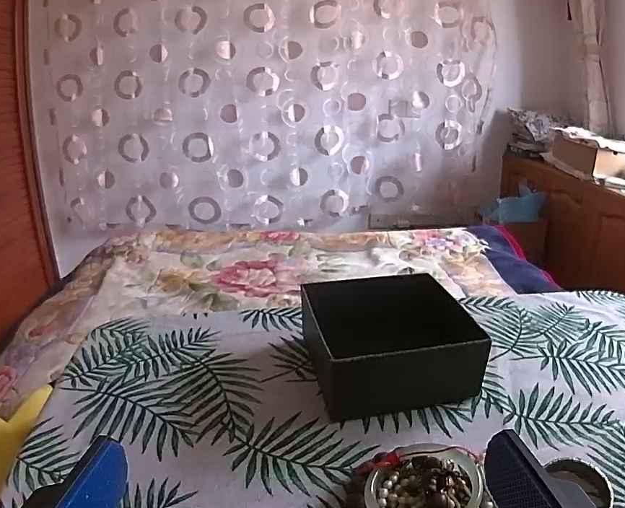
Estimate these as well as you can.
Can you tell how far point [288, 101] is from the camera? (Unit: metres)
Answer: 2.061 m
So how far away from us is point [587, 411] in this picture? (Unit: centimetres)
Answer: 30.3 cm
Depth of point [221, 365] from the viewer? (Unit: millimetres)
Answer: 383 mm
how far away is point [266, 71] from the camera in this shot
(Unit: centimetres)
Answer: 199.9 cm
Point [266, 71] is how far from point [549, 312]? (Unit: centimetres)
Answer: 186.8 cm
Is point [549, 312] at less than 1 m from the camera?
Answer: yep
